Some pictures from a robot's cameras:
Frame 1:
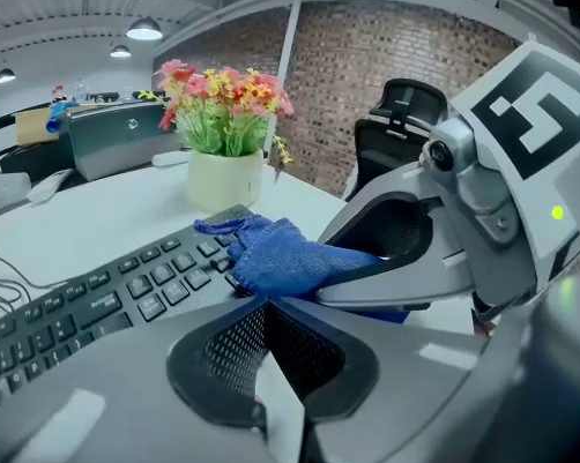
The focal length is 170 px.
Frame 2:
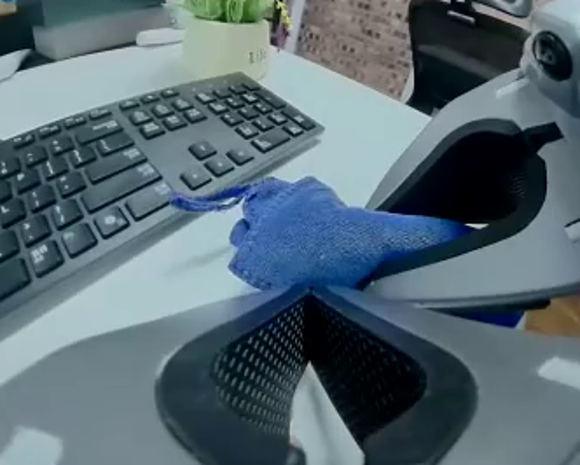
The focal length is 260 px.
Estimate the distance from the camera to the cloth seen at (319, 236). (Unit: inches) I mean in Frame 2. 4.3
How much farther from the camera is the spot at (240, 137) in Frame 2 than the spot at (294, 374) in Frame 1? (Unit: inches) 4.3
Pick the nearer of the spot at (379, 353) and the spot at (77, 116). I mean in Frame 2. spot at (379, 353)
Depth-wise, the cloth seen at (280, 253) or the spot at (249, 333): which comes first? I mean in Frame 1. spot at (249, 333)
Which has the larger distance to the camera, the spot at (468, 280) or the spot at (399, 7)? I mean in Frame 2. spot at (399, 7)
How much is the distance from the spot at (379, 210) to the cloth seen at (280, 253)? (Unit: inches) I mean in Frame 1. 3.1
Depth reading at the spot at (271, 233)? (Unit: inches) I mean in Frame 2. 4.5
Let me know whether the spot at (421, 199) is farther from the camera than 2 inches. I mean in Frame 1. Yes
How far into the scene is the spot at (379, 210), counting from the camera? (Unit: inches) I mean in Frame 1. 4.8
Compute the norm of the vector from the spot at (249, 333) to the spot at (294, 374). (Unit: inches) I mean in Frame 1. 1.4
